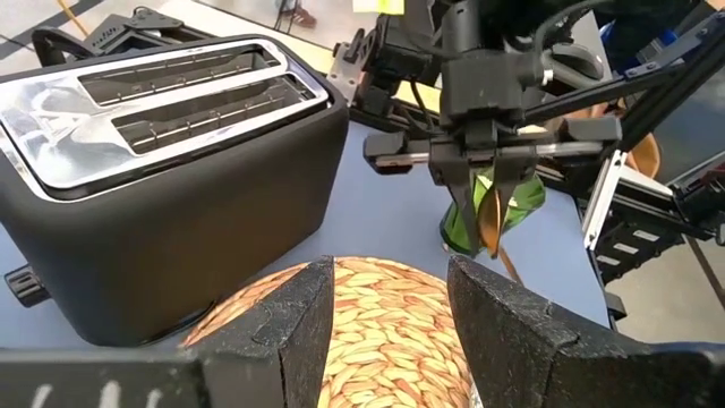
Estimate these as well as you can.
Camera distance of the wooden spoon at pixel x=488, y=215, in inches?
10.8 in
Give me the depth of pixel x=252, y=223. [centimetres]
29.5 cm
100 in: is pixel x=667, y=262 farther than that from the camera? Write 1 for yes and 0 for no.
0
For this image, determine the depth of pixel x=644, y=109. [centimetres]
48.7 cm
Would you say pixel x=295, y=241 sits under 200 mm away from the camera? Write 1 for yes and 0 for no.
0
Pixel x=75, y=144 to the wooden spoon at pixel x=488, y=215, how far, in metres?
0.265 m
